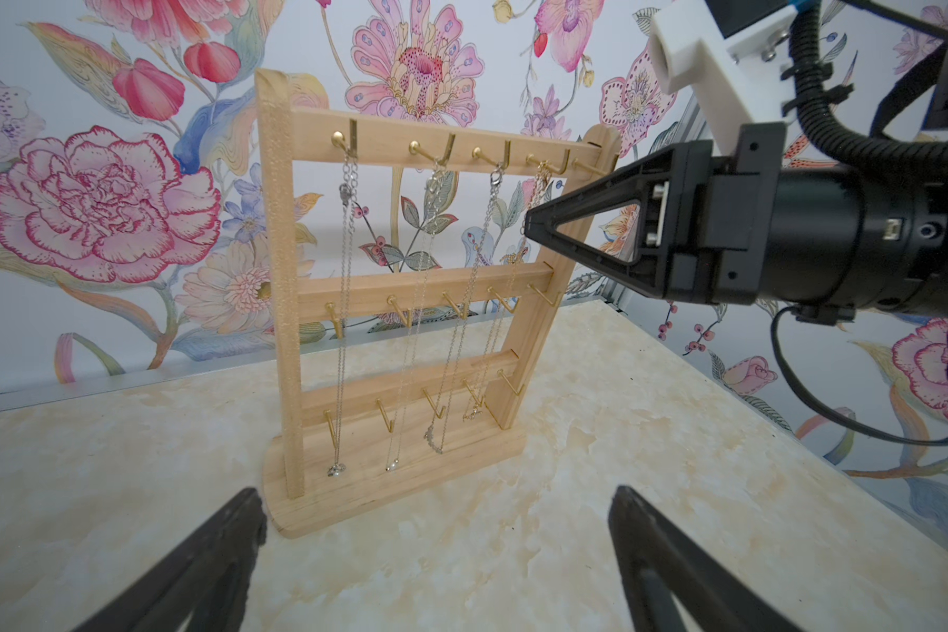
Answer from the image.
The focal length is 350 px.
Q1. how far the pale wooden jewelry display stand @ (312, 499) from gripper fingers
A1. Close to 23.2 cm.

